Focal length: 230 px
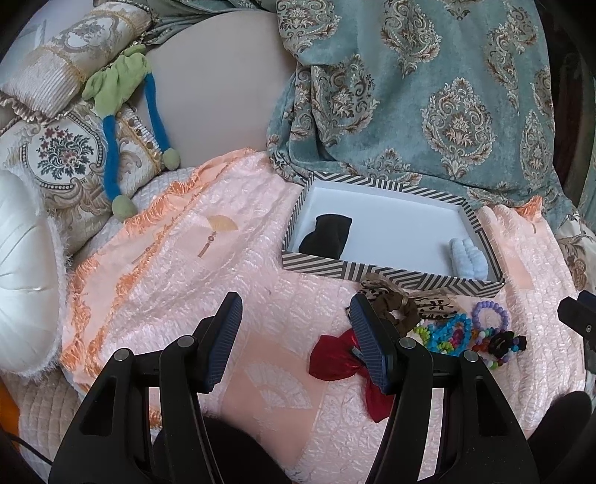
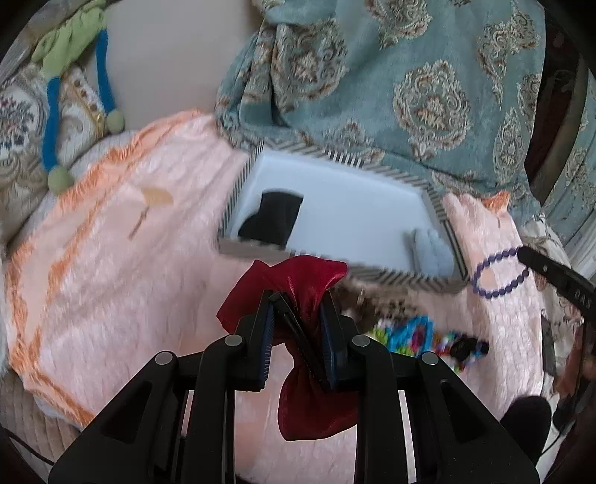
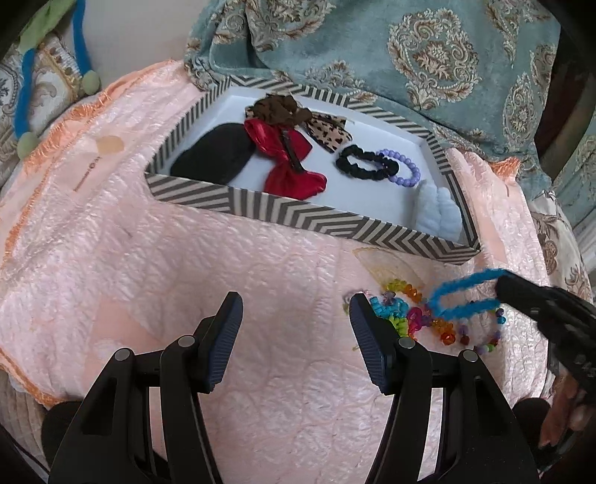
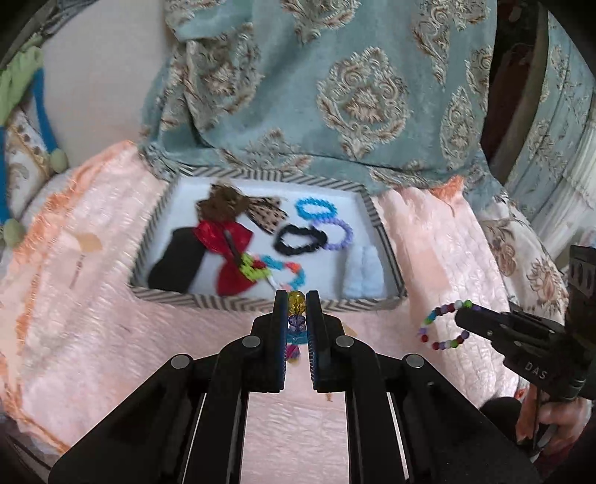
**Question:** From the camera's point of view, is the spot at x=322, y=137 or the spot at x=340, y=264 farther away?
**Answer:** Of the spot at x=340, y=264 and the spot at x=322, y=137, the one farther from the camera is the spot at x=322, y=137.

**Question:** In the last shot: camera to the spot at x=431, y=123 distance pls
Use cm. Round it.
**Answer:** From where the picture was taken, the spot at x=431, y=123 is about 40 centimetres away.

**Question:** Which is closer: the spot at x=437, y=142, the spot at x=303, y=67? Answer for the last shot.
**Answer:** Depth-wise, of the spot at x=437, y=142 and the spot at x=303, y=67, the nearer is the spot at x=303, y=67.

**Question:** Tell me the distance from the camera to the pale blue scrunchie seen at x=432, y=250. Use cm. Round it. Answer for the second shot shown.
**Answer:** The depth of the pale blue scrunchie seen at x=432, y=250 is 27 centimetres.

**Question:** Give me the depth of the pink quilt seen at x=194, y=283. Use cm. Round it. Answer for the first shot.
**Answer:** Relative to the camera, the pink quilt seen at x=194, y=283 sits at a depth of 28 centimetres.

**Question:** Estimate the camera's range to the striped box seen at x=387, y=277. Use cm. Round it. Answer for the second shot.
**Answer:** The z-distance from the camera to the striped box seen at x=387, y=277 is 24 centimetres.

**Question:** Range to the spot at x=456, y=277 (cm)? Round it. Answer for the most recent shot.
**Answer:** As far as I can tell, the spot at x=456, y=277 is 33 centimetres from the camera.

